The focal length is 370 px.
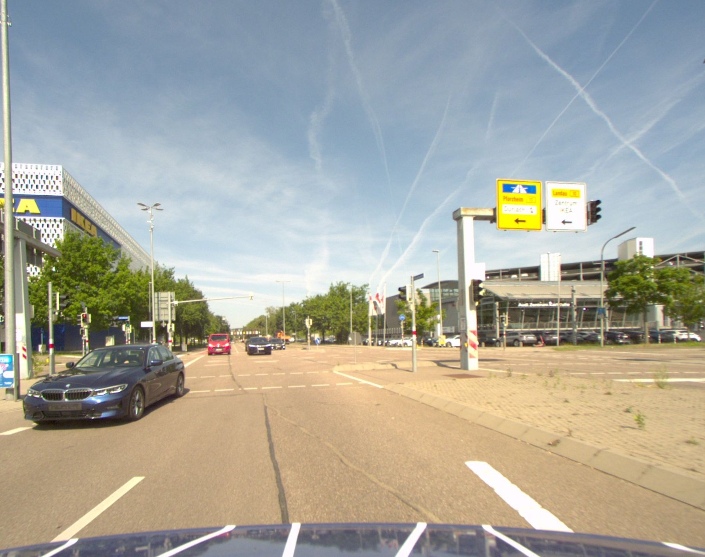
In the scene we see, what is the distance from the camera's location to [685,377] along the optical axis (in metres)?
13.2

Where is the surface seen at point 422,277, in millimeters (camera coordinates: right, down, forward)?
(2271, 37, 13270)

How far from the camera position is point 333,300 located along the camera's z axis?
7403cm

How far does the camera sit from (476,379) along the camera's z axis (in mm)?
12150

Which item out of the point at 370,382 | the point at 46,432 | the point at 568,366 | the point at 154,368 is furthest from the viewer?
the point at 568,366

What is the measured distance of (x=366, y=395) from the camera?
9.49 metres

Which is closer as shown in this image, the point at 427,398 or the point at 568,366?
the point at 427,398

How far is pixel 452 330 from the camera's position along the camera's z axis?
225 feet

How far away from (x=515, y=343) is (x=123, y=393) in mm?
40227

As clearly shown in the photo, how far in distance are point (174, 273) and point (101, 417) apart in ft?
179

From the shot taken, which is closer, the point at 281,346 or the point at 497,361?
the point at 497,361

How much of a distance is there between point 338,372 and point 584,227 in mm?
10545

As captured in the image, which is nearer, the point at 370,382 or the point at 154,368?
the point at 154,368

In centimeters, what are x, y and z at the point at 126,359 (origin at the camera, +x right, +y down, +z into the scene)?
(-596, 209, 881)

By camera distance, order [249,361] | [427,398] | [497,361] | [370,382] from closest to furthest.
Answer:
[427,398] < [370,382] < [497,361] < [249,361]

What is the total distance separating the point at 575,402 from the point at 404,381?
5.20m

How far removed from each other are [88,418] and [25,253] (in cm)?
1319

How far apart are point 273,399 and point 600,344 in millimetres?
39719

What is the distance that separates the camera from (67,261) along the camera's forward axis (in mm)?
39959

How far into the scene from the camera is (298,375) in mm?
14545

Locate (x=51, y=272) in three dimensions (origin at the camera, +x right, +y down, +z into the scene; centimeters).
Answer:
(-3461, -97, 3861)

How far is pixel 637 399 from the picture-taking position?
25.4 feet

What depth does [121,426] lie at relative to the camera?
18.5 ft
